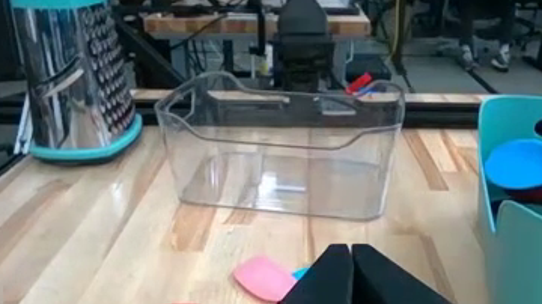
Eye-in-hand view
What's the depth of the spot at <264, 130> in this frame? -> Seen from the camera, the spot at <264, 130> lies at a depth of 0.719 m.
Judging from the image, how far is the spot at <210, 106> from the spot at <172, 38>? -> Between the spot at <210, 106> and the spot at <172, 38>, the distance is 1.145 m.
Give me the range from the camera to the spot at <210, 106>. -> The spot at <210, 106> lies at roughly 0.681 m from the camera.
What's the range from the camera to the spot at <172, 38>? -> Along the camera's viewing axis, the spot at <172, 38> is 1.749 m out.
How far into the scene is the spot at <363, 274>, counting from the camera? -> The scene depth at the spot at <363, 274> is 0.086 m.
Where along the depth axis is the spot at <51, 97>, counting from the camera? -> Seen from the camera, the spot at <51, 97> lies at a depth of 0.604 m.
